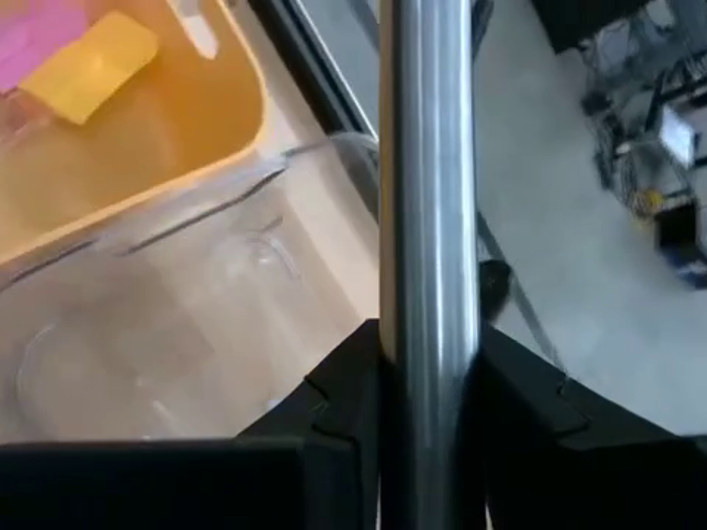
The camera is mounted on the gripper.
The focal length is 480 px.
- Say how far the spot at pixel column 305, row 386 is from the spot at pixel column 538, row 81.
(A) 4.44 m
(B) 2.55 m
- B
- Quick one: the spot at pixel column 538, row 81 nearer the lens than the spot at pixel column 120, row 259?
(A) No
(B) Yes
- A
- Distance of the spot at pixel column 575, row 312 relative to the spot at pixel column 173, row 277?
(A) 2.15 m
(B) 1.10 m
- A
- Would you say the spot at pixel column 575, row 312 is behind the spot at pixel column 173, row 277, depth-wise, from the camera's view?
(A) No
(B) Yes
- B
